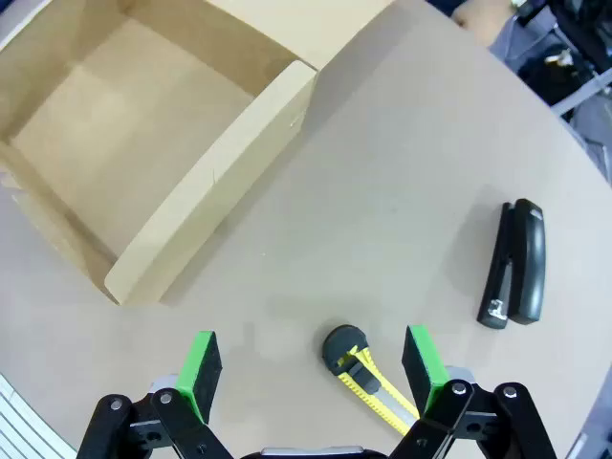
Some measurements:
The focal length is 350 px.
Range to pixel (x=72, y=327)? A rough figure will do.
9 in from the camera.
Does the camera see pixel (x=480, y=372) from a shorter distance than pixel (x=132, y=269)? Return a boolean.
false
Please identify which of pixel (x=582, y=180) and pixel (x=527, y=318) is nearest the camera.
Pixel (x=527, y=318) is in front.
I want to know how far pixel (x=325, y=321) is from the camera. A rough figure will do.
10 in.
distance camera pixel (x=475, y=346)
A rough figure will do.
Roughly 11 in.
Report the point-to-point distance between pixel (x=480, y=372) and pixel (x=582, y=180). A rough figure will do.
11 in or so.
